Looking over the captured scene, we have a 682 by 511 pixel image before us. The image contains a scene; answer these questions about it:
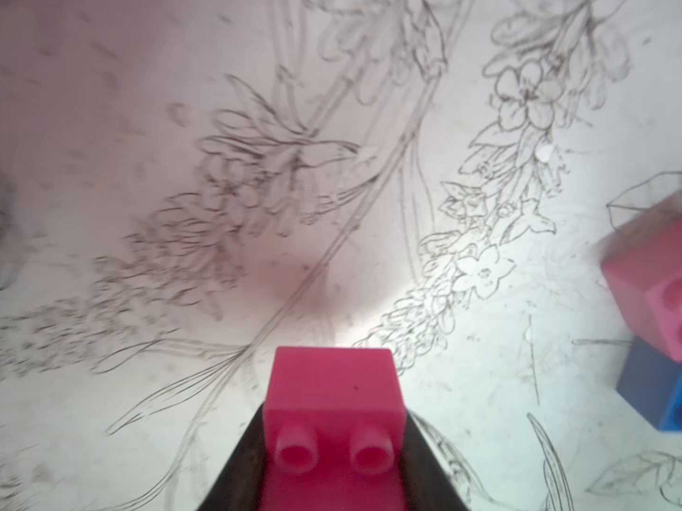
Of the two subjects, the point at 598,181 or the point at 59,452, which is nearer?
the point at 598,181

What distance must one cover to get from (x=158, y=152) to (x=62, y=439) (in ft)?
0.437

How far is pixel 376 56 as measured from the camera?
0.093 m

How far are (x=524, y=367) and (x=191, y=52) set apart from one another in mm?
161

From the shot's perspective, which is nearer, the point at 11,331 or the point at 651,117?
the point at 651,117

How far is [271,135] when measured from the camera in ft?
0.327

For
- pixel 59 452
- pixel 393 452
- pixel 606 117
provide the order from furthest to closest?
1. pixel 59 452
2. pixel 606 117
3. pixel 393 452

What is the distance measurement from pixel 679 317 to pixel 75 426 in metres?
0.233

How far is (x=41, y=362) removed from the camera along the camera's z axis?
5.02 inches

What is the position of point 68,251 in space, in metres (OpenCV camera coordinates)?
(-0.098, -0.001, 0.112)

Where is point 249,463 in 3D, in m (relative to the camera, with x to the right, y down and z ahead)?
(-0.021, 0.043, 0.072)

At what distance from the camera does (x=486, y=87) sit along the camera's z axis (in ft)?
0.316

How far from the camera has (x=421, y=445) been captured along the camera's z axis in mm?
77

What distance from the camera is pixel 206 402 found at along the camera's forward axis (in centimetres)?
13.6

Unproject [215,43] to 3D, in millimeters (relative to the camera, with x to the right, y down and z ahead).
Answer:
(-37, -59, 91)

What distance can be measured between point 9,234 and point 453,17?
0.162 meters

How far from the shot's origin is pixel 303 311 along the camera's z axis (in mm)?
122

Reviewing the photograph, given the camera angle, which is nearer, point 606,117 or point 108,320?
point 606,117

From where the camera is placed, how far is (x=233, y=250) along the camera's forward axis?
0.370 ft

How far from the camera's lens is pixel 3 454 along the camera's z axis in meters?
0.144

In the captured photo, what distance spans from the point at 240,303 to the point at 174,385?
4.8 centimetres

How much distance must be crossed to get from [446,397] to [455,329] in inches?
1.23

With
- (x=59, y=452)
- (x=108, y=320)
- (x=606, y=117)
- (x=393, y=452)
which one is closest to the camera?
(x=393, y=452)
